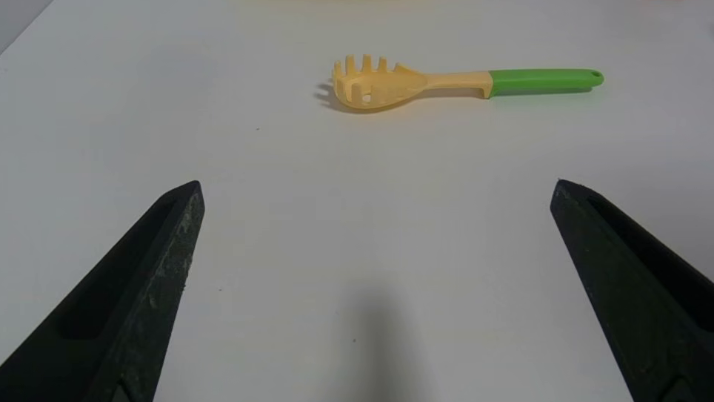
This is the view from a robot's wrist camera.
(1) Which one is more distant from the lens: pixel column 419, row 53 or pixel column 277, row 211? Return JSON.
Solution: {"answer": "pixel column 419, row 53"}
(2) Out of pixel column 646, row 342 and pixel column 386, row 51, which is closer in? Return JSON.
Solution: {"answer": "pixel column 646, row 342"}
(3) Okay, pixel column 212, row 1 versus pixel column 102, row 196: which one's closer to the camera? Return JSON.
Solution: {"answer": "pixel column 102, row 196"}
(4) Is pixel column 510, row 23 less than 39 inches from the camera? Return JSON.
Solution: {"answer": true}
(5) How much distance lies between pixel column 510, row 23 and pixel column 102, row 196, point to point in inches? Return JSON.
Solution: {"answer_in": 14.3}
